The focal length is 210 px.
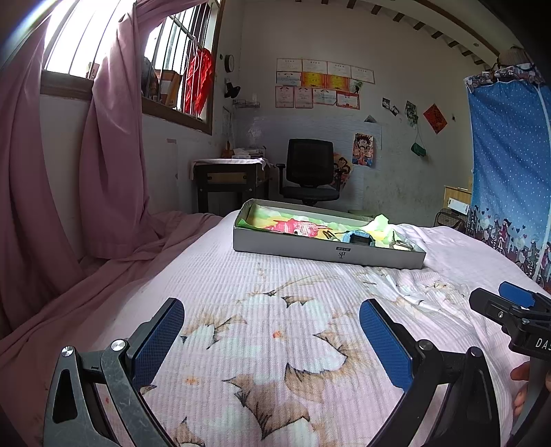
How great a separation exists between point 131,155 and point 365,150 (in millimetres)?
2293

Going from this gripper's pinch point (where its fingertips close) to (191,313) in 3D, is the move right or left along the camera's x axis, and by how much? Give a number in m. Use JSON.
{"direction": "left", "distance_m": 0.074}

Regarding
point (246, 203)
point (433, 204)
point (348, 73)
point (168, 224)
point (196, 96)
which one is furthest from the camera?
point (433, 204)

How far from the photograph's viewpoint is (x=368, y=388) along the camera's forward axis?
0.350 feet

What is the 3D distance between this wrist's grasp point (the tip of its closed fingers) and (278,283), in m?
0.094

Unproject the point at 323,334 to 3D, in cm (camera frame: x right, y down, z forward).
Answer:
(4.1, 7.6, 15.5)

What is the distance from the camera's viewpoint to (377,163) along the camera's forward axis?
2.106 m

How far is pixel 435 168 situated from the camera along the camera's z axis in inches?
79.14

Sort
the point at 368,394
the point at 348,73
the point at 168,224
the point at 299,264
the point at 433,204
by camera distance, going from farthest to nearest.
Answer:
the point at 433,204 > the point at 348,73 > the point at 168,224 > the point at 299,264 > the point at 368,394

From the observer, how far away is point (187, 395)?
106 mm

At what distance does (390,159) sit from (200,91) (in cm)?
209.6

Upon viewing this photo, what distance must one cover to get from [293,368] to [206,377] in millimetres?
62

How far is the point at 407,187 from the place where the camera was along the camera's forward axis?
215.3 cm

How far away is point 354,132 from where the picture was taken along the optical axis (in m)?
2.019

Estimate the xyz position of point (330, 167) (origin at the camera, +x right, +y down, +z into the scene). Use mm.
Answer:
(563, -703, 1926)

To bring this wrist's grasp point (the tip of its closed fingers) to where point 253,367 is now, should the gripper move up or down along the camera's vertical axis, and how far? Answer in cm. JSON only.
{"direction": "down", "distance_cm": 5.6}

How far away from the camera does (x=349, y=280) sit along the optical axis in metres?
0.249

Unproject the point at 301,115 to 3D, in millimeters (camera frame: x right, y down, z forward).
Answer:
(319, -1359, 2004)

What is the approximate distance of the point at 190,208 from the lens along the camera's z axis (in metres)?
1.158

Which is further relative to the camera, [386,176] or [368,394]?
[386,176]

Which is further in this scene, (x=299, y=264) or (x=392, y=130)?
(x=392, y=130)

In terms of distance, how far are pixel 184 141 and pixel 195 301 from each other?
1099 millimetres

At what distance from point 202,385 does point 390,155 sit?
2.644 meters

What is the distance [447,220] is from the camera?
49.81 inches

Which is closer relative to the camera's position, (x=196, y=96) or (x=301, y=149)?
(x=196, y=96)

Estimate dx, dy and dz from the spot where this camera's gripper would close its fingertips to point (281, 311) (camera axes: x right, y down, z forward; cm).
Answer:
(0.8, 2.9, 5.1)

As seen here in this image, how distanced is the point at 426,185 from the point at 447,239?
2.138 m
